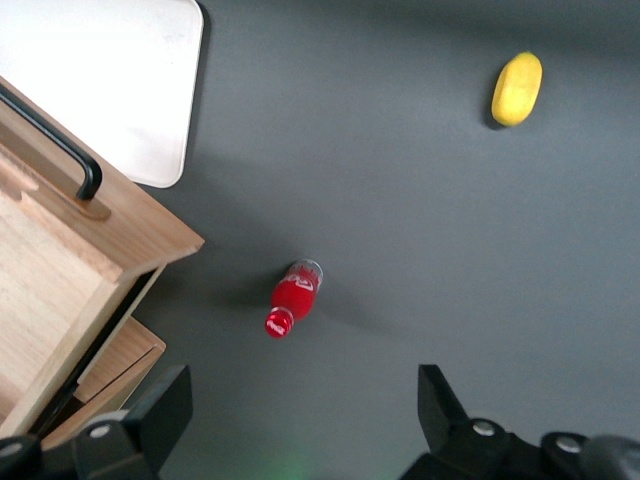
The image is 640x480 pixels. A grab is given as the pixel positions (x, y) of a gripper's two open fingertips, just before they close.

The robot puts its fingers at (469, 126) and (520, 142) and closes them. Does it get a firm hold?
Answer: No

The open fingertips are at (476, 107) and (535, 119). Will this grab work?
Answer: Yes

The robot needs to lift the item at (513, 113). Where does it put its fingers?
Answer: [[495, 63], [531, 118]]

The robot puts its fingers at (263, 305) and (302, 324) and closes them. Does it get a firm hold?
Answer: Yes

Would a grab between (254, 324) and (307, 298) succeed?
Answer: Yes

